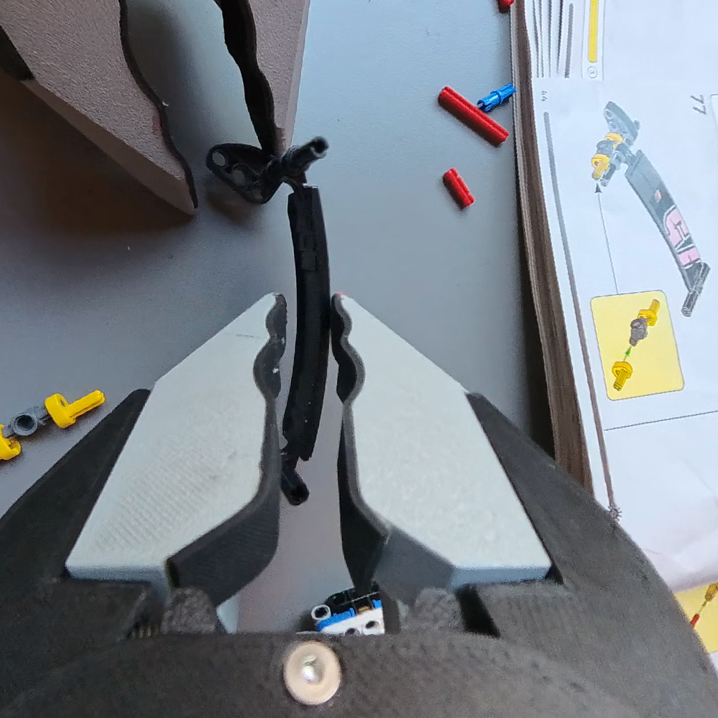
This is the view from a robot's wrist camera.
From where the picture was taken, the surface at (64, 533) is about 0.06 metres away.
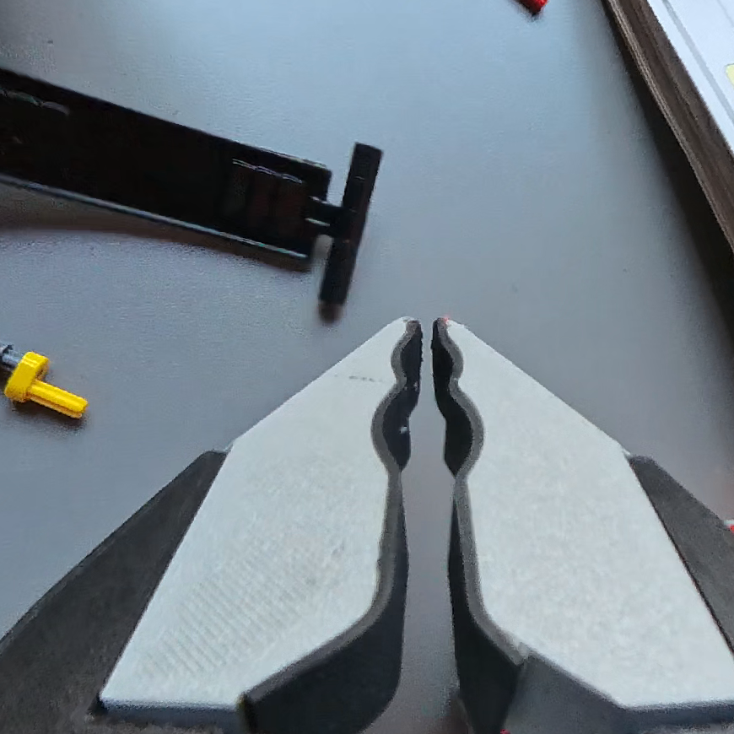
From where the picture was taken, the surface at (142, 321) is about 0.17 metres away.
